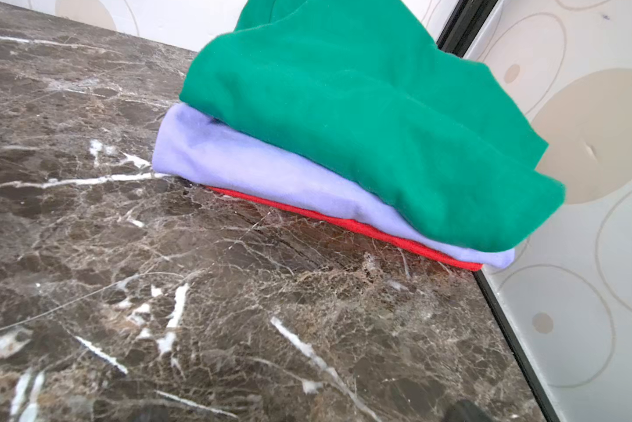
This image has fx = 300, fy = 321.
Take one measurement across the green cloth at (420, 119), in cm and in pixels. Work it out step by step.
Real span: about 26.5 cm
Opposite edges: (240, 19), (563, 198)
Span in pixels = sqrt((563 - 240)^2 + (198 - 19)^2) = 369 px
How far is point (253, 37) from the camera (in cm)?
19.8
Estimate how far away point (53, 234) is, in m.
0.169
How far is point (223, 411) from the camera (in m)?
0.144
